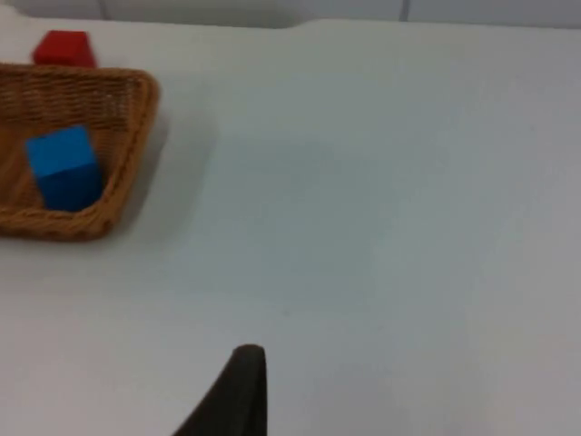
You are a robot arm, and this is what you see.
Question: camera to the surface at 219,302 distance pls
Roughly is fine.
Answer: The surface at 219,302 lies at roughly 44 cm from the camera.

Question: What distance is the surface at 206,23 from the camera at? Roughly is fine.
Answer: The estimated depth of the surface at 206,23 from the camera is 76 cm.

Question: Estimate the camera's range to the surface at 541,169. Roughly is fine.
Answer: The distance from the camera to the surface at 541,169 is 54 cm.

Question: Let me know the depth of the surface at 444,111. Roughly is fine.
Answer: The surface at 444,111 sits 60 cm from the camera.

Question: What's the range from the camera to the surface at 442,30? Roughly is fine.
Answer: The distance from the camera to the surface at 442,30 is 71 cm.

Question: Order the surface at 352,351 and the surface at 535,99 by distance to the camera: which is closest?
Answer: Weighing the surface at 352,351 against the surface at 535,99 for camera distance, the nearer is the surface at 352,351.

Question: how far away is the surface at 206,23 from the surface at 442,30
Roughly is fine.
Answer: The segment joining the surface at 442,30 and the surface at 206,23 has a length of 31 cm.

